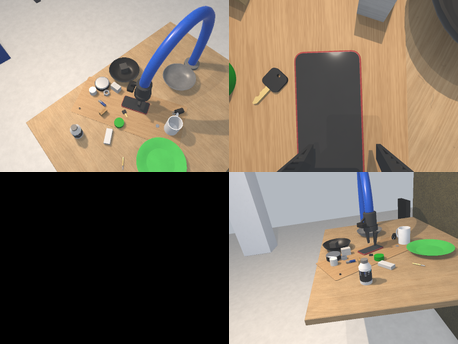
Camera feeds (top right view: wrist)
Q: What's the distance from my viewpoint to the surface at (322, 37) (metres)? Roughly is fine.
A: Somewhere near 0.15 m.
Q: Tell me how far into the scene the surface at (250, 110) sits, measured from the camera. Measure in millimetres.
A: Looks like 146 mm.
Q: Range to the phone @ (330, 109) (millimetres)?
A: Maybe 137 mm.
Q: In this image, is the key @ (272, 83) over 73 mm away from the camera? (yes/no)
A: Yes.
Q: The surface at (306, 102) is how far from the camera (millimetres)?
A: Roughly 137 mm from the viewpoint.
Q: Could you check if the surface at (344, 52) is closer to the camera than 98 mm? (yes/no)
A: No.
